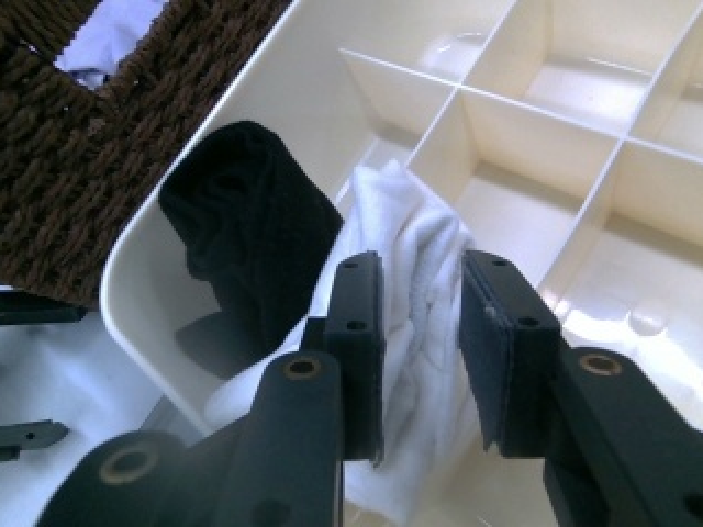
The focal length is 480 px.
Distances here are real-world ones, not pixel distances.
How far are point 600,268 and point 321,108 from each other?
0.411ft

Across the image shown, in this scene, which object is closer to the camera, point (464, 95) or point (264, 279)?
point (264, 279)

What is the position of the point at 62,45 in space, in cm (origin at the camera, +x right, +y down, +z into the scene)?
(-10.8, -8.2, 18.4)

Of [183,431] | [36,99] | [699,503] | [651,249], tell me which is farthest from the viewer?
[183,431]

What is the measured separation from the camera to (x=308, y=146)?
201 millimetres

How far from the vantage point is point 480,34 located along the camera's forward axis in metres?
0.220

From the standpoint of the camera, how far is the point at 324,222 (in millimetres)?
140

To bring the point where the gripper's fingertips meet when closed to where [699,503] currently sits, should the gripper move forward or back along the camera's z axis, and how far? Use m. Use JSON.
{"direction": "back", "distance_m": 0.067}

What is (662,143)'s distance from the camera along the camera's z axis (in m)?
0.172

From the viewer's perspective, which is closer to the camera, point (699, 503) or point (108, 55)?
point (699, 503)

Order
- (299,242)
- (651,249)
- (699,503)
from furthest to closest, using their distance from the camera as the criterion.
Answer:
1. (651,249)
2. (299,242)
3. (699,503)

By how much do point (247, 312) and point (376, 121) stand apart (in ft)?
0.375

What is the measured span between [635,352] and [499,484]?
64mm

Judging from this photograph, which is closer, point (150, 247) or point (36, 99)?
point (150, 247)

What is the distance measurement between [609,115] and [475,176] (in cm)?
5.7

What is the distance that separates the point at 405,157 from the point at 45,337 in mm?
224

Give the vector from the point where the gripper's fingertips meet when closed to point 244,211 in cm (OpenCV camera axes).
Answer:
(-4.9, -2.5, 4.0)

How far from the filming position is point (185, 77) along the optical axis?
0.745 ft

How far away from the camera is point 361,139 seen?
0.733ft

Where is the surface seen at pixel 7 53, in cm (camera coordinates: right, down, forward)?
(-12.2, -7.5, 17.5)

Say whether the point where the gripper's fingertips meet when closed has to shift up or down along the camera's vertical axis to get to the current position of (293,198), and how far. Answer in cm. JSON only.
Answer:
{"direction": "up", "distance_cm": 2.7}

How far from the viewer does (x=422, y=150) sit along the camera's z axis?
162 mm

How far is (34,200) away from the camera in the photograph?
206 mm

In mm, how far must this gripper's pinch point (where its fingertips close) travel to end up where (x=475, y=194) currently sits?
100

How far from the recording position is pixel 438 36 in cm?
22.5

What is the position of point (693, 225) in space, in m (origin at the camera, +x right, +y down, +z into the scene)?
(0.111, -0.012, 0.147)

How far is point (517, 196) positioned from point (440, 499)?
117 mm
